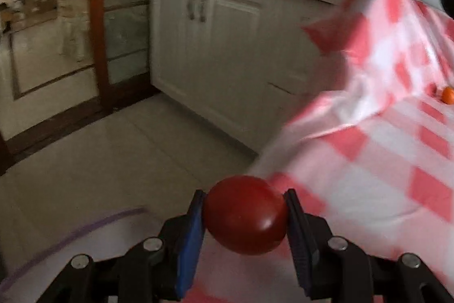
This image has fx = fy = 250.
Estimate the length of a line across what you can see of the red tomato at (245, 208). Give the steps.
Physical size ~ 3.6 cm
Endpoints: (245, 175), (245, 254)
Apparent size = 254 - 175 = 79 px
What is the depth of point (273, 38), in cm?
77.2
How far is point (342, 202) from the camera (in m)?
0.167
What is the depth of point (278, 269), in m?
0.126
